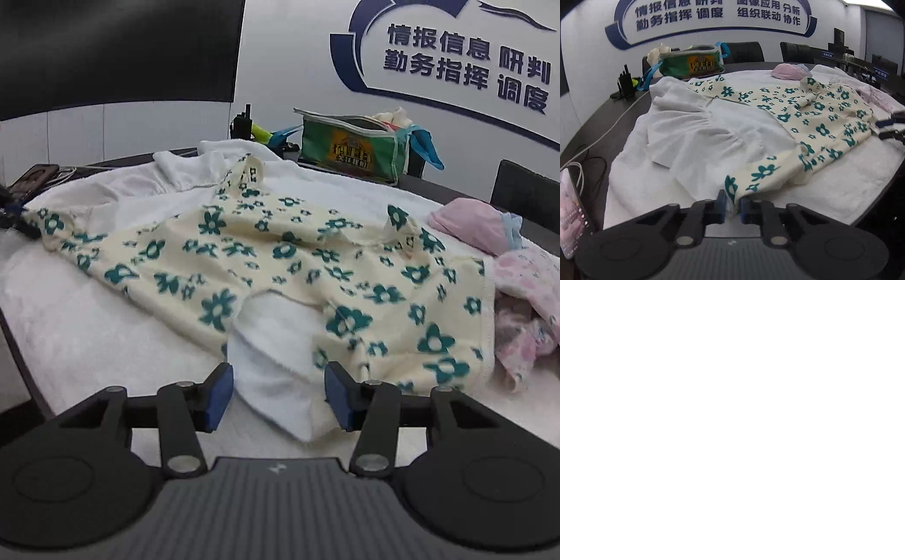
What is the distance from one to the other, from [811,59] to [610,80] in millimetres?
3115

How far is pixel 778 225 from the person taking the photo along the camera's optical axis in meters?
0.075

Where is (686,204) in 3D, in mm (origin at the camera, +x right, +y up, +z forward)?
(-50, -55, 169)

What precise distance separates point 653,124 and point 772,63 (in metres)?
1.103

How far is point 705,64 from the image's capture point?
0.682 metres

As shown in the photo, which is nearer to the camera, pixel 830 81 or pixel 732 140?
pixel 732 140

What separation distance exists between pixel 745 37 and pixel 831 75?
231.8 centimetres

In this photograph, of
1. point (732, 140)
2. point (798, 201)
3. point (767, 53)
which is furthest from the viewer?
point (767, 53)

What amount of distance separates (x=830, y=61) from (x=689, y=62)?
9.663 ft

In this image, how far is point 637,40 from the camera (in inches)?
68.26

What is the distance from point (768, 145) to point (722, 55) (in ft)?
2.916

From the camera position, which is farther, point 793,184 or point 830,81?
point 830,81

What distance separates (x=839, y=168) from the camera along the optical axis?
0.195m

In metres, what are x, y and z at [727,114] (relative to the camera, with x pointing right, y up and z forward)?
(-0.008, 0.084, 0.323)

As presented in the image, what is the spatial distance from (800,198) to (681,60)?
29.65 inches

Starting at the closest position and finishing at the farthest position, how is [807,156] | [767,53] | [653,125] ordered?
[807,156] → [653,125] → [767,53]

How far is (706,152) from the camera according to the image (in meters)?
0.212

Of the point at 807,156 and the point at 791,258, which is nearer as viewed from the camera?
the point at 791,258

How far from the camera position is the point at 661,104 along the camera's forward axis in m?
0.315

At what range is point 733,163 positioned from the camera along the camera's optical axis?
19.7 cm

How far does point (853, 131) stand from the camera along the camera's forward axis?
0.246 m

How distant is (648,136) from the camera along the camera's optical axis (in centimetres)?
26.6

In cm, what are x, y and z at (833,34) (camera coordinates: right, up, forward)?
(257.7, 305.0, 255.9)
